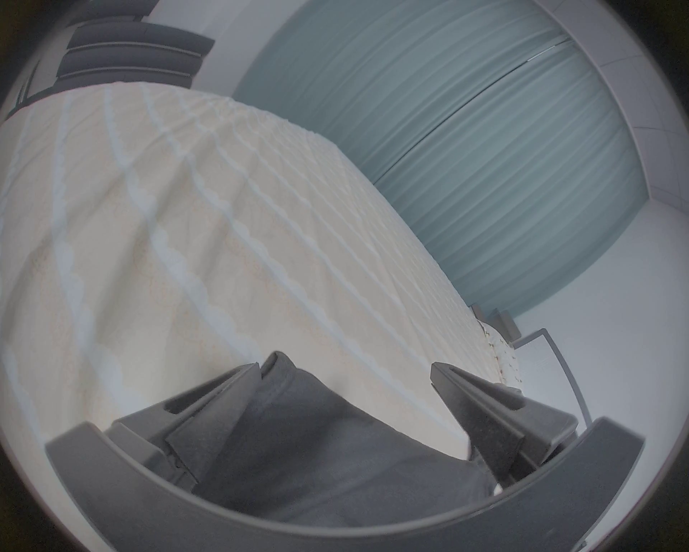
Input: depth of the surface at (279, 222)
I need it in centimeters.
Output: About 21.8 centimeters
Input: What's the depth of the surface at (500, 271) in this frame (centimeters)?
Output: About 123.3 centimeters
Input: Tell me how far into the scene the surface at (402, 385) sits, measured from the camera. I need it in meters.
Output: About 0.210 meters
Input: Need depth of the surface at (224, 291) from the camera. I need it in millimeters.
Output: About 127 millimeters
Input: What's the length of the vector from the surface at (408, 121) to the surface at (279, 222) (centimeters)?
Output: About 135.7 centimeters
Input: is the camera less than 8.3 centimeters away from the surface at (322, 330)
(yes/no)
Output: No
